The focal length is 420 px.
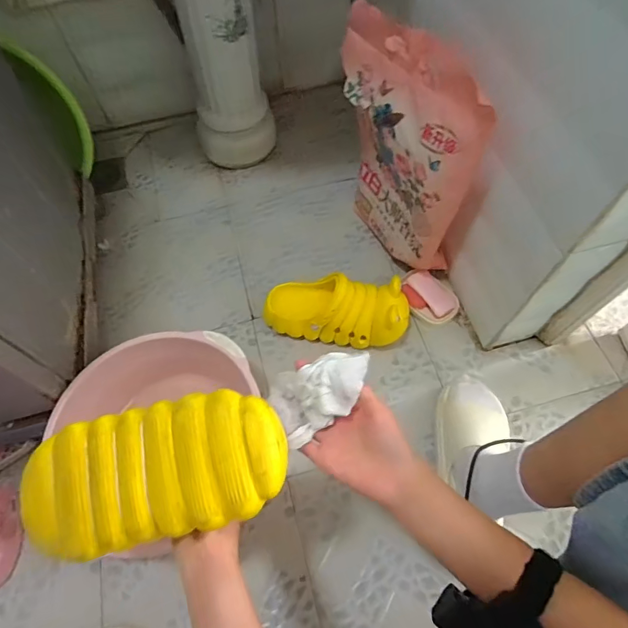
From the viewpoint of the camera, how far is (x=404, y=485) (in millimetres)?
360

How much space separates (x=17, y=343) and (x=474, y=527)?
57.1 cm

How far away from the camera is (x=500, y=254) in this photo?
2.100 ft

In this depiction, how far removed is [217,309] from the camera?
2.751 feet

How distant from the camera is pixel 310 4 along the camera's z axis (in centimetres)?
98.2

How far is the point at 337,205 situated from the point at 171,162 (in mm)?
433

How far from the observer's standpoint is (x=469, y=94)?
52.1cm

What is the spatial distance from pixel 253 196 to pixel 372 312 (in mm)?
439

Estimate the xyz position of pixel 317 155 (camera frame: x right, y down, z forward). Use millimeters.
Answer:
(8, -400, 1059)

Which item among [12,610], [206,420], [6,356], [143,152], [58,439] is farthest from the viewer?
[143,152]

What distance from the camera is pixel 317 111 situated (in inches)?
43.85

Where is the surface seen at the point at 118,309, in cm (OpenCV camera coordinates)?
(-39.3, -0.9, 84.1)

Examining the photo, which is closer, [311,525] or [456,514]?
[456,514]

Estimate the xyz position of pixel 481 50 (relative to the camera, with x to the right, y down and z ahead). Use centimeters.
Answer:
(21.7, -34.1, 54.5)

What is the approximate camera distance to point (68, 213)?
77.4 cm

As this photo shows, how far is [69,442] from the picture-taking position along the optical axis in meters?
0.353

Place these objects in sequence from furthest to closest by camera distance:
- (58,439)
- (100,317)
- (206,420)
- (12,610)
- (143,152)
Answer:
(143,152)
(100,317)
(12,610)
(58,439)
(206,420)

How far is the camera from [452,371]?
2.493 feet

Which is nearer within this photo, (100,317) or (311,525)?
(311,525)

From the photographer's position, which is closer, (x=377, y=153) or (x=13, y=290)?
(x=13, y=290)

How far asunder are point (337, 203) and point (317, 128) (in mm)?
267

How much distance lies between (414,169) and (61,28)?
0.817 meters

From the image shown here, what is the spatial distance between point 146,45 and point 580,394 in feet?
3.897
